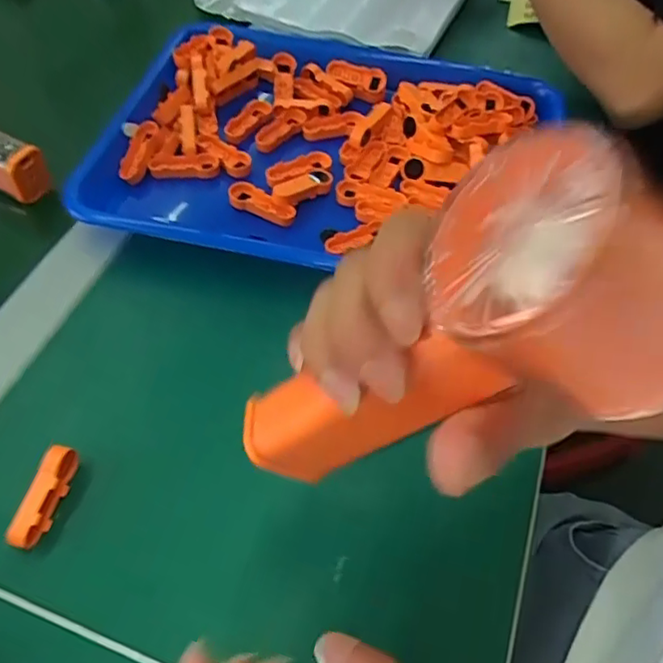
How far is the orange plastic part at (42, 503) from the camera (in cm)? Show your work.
Edges: (69, 447), (17, 548)
True size ≈ 5.7 cm
Size in the image = sqrt((69 - 17)^2 + (548 - 447)^2) = 114 px
Focal length ≈ 590 px
Distance = focal length * true size / size in the image = 590 * 5.7 / 114 = 29.5 cm
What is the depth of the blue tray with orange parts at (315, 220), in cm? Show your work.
Edges: (63, 198), (564, 104)
True size ≈ 37.3 cm
Size in the image = sqrt((564 - 63)^2 + (198 - 104)^2) = 510 px
Distance = focal length * true size / size in the image = 590 * 37.3 / 510 = 43.2 cm
